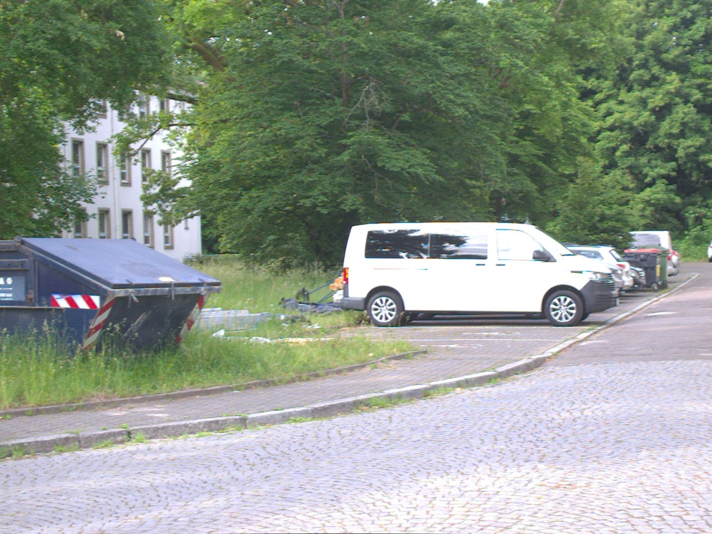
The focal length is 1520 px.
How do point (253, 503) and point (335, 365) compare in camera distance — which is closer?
point (253, 503)

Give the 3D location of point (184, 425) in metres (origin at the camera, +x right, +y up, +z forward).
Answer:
(-1.54, -1.41, 13.66)

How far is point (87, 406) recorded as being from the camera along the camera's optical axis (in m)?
14.9

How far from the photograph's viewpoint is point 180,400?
1558 cm

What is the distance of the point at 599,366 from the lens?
19.0 m

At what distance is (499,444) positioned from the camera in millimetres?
11537

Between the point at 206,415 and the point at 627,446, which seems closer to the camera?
the point at 627,446

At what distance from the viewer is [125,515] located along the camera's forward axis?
8.78 meters

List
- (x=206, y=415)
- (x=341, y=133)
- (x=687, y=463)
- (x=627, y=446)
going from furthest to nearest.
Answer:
(x=341, y=133) → (x=206, y=415) → (x=627, y=446) → (x=687, y=463)

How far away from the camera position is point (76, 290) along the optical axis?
53.3 ft

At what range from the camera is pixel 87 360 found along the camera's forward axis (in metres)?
15.5

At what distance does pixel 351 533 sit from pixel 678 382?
8868 mm

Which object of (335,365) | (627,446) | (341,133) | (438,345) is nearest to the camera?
(627,446)

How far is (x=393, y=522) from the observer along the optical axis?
8.28 m

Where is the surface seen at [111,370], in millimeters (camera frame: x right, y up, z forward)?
(-2535, -1060, 15728)

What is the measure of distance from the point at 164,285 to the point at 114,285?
1.86 feet

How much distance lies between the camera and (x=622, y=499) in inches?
346

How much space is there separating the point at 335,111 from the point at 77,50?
14637mm

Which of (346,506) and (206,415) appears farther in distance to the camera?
(206,415)

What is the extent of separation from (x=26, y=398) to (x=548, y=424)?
5.34 m

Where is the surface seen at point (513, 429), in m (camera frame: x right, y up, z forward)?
(1.28, -1.31, 12.38)

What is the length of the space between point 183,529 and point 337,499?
1158 millimetres

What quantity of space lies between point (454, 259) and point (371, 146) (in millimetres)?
14950
